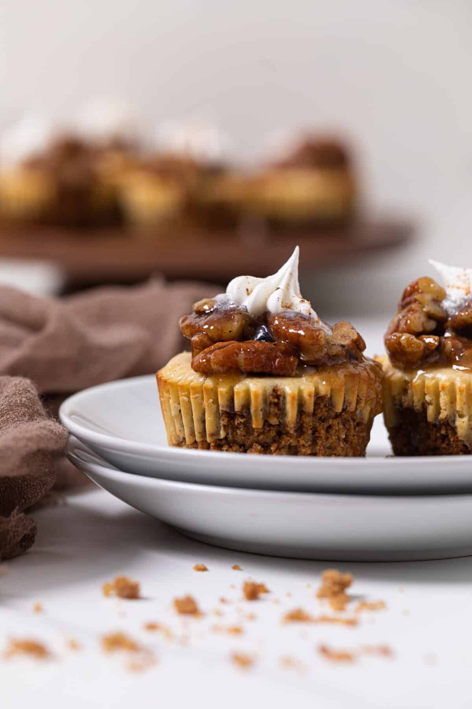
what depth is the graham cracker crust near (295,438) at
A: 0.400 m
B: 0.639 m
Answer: A: 0.400 m
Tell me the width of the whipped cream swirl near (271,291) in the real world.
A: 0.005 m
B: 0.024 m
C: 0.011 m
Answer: B: 0.024 m
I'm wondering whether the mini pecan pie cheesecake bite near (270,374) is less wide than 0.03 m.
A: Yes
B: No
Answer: B: No
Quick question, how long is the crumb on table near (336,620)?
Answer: 0.011 m
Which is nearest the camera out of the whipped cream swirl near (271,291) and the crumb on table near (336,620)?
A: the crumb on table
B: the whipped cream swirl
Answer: A: the crumb on table
